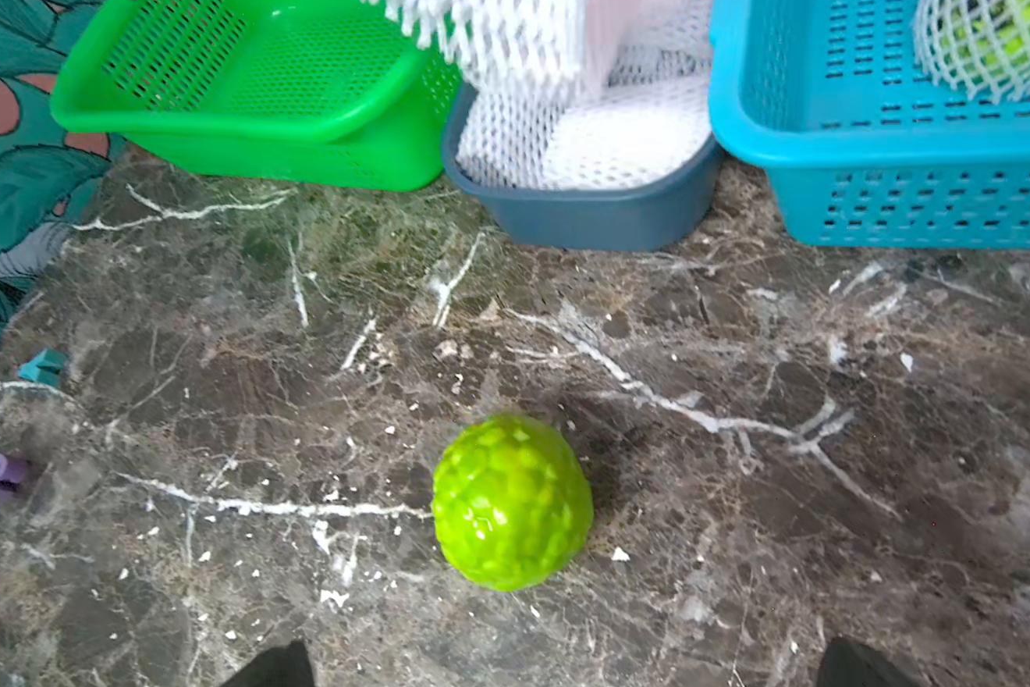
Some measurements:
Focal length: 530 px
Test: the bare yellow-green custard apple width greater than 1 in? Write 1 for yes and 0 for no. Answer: 1
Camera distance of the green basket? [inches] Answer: 20.5 in
